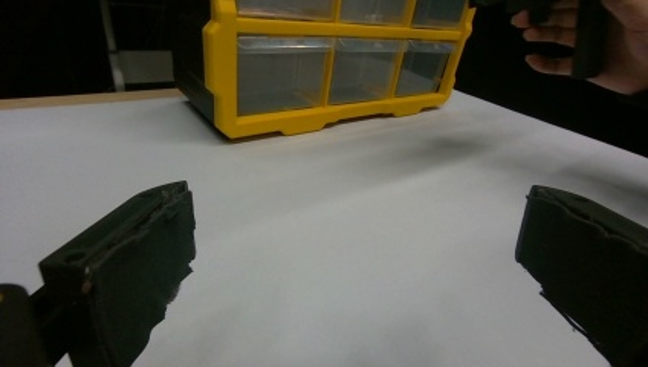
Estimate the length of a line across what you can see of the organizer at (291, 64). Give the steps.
Actual span: about 41.1 cm
Edges: (174, 68), (456, 68)
Span in the image = 456 - 174 = 282 px
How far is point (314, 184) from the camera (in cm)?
30.5
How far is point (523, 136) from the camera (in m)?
0.49
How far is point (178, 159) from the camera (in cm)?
30.7
